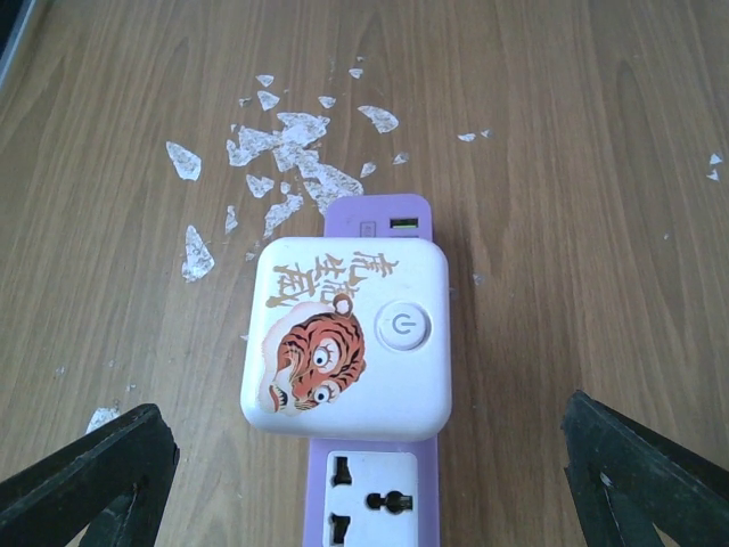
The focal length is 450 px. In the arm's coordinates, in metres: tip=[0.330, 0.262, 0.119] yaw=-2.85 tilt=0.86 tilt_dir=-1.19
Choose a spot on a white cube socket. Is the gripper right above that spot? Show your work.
White cube socket: at (347, 356)
Going straight down, the gripper lands at: (376, 433)
Error right in the picture ≈ -0.007 m
Error up in the picture ≈ 0.019 m
Picture right, in the arm's axes = (cos(yaw), sin(yaw)) = (cos(-2.85), sin(-2.85)) = (-0.958, -0.287)
Picture up, in the arm's axes = (-sin(yaw), cos(yaw)) = (0.287, -0.958)
Move = error right × picture right + error up × picture up = -0.007 × (-0.958, -0.287) + 0.019 × (0.287, -0.958) = (0.012, -0.016) m
Goal = tip + move = (0.330, 0.262) + (0.012, -0.016) = (0.342, 0.246) m
Length of the move = √(0.012² + (-0.016)²) = 0.02000 m
Lined up (within 0.02 m)? 0.02000 ≥ 0.02, so no
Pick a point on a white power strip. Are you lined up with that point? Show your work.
White power strip: at (370, 490)
Going straight down, the gripper lands at: (376, 433)
Error right in the picture ≈ -0.007 m
Error up in the picture ≈ -0.017 m
Picture right, in the arm's axes = (cos(yaw), sin(yaw)) = (cos(-2.85), sin(-2.85)) = (-0.958, -0.287)
Picture up, in the arm's axes = (-sin(yaw), cos(yaw)) = (0.287, -0.958)
Move = error right × picture right + error up × picture up = -0.007 × (-0.958, -0.287) + (-0.017) × (0.287, -0.958) = (0.002, 0.018) m
Goal = tip + move = (0.330, 0.262) + (0.002, 0.018) = (0.332, 0.280) m
Length of the move = √(0.002² + 0.018²) = 0.018 m
Lined up (within 0.02 m)? 0.018 < 0.02, so yes
